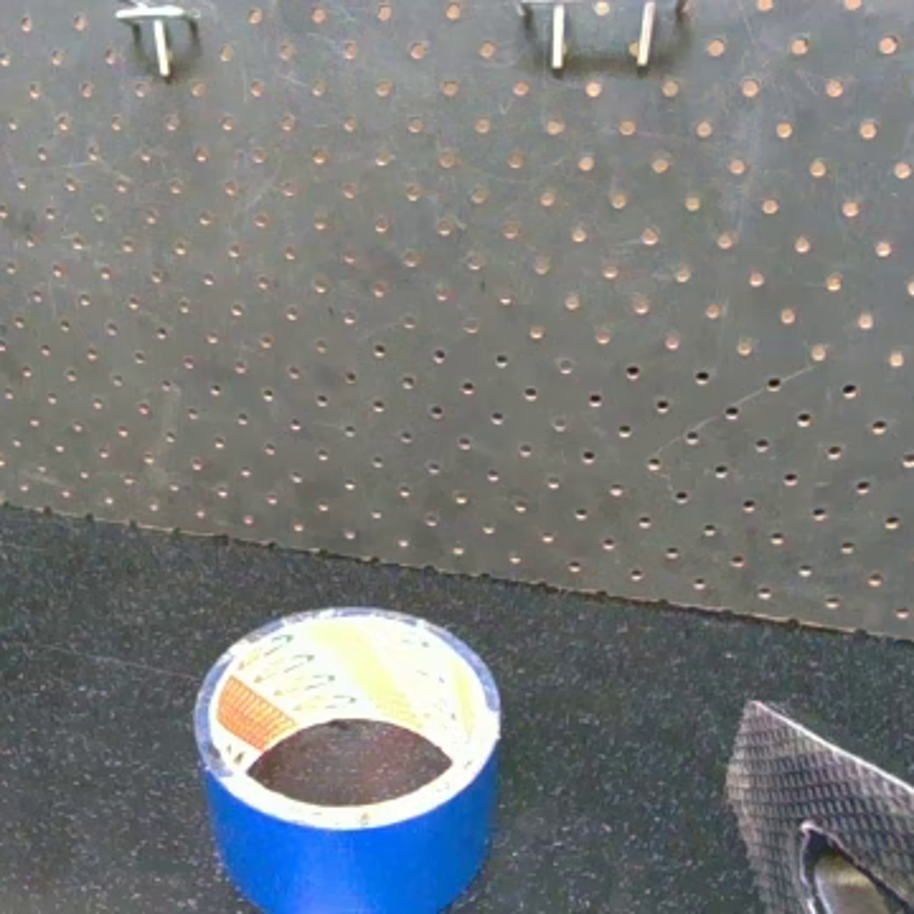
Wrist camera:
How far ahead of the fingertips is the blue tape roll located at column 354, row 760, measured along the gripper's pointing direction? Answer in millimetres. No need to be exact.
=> 140
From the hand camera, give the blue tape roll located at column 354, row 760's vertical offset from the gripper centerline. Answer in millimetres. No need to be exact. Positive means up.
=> -162
